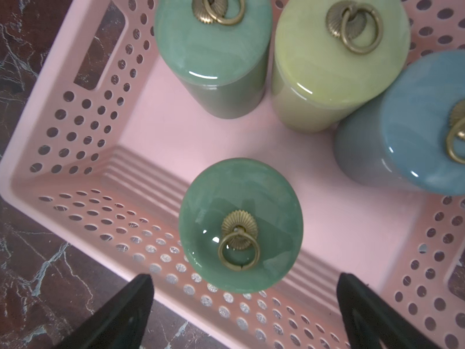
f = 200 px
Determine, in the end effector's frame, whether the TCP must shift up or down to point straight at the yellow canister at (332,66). Move the gripper up.
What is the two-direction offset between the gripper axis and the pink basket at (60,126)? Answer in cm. Move the gripper 15.1 cm left and 4.7 cm up.
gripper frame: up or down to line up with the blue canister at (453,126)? Move the gripper up.
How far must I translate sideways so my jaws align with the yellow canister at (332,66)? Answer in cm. It comes to 5.0 cm right.
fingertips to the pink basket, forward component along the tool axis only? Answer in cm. 9.4 cm ahead.
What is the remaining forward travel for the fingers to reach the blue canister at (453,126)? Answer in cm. About 4.0 cm.
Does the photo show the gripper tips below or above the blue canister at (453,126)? The gripper tips appear below the blue canister at (453,126) in the photo.
